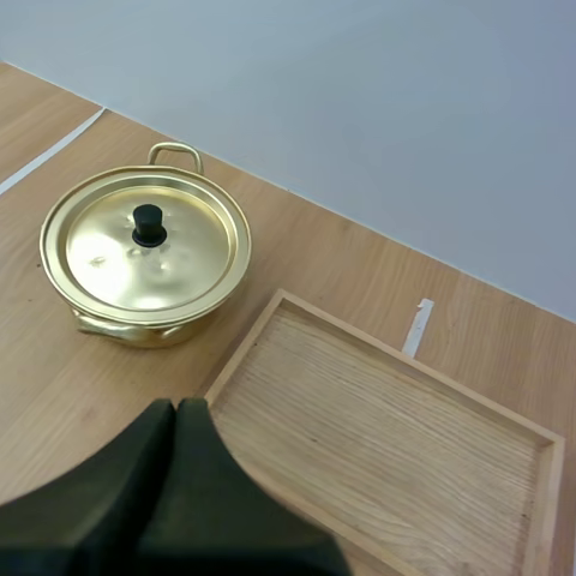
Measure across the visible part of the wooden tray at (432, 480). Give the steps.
Real span ≈ 26.0 cm
Edge pixels: (219, 378), (550, 553)
Span in the image = √((550 − 219)² + (553 − 378)²) = 374 px
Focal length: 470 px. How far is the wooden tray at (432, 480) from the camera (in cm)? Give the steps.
Depth = focal length × real span ÷ span in the image = 470 × 26.0 ÷ 374 = 32.7 cm
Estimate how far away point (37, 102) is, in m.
0.594
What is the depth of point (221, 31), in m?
0.441
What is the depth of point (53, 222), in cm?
38.5
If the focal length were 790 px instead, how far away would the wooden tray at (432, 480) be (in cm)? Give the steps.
Depth = focal length × real span ÷ span in the image = 790 × 26.0 ÷ 374 = 54.9 cm
